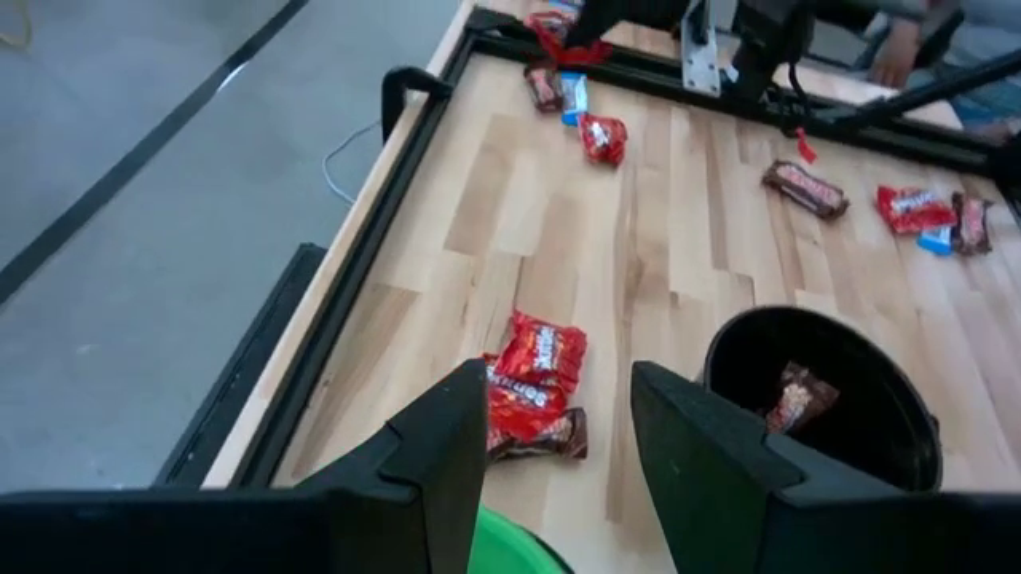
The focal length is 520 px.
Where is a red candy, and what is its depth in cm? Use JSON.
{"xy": [916, 212], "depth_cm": 60.5}
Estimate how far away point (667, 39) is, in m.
0.777
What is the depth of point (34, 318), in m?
1.255
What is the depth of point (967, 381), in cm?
48.4
